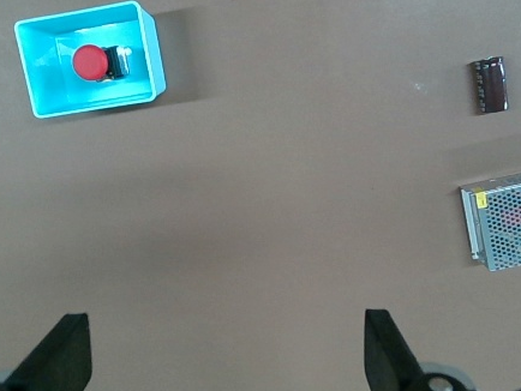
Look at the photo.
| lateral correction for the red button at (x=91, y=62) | left |
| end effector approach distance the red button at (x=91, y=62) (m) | 0.349 |
